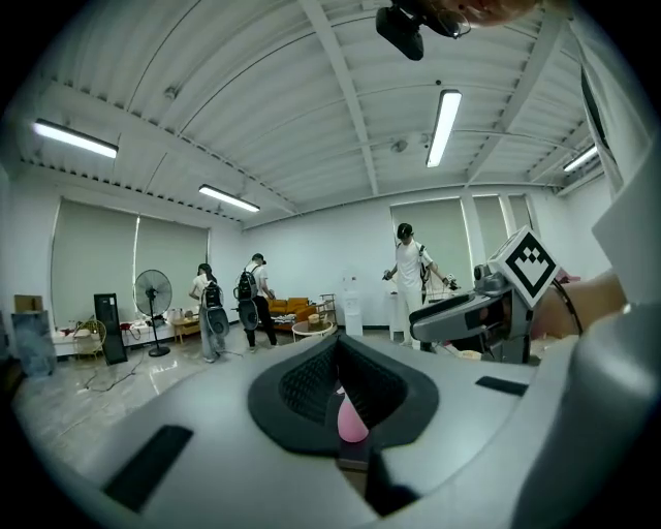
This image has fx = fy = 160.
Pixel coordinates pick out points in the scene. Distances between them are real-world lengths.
The direct distance between the point at <304, 238> and the point at <210, 210> works out to 2.40 m.
The distance between the lens and the point at <296, 119> is 1.32 m.
As far as I can tell, the point at <381, 314> is 2.99 m from the camera.
The direct distance between the point at <296, 119> and the point at <250, 306> works out to 2.53 m.
Measured in 3D, the distance from the point at <362, 186> to the point at <365, 270> is 1.70 m.
